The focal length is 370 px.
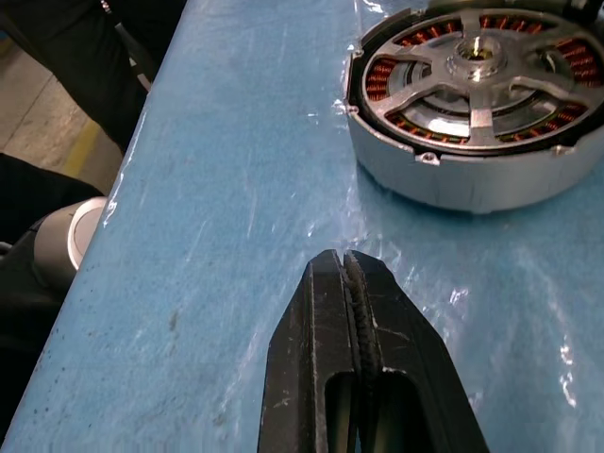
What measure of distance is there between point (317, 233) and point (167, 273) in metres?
0.06

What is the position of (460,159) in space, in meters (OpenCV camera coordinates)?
(0.048, -0.021, 0.111)

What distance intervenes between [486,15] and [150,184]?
0.16 metres

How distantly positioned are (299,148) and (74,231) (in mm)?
228

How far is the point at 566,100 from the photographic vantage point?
11.3cm

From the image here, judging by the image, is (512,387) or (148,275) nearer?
(512,387)

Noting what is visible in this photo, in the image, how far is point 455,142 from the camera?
116 millimetres

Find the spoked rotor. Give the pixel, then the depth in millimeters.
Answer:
(478, 71), 124 millimeters

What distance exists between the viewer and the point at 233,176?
0.17m

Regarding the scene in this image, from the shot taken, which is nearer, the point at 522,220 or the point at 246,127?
the point at 522,220

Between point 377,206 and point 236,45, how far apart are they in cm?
15.1

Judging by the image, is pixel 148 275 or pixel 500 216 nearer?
pixel 500 216

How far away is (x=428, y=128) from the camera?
0.12 metres

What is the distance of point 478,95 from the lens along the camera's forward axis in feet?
0.40

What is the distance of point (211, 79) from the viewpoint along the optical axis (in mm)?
214

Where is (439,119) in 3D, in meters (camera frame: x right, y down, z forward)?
(0.047, -0.037, 0.122)

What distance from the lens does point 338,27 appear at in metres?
0.21

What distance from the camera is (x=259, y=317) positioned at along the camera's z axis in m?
0.13
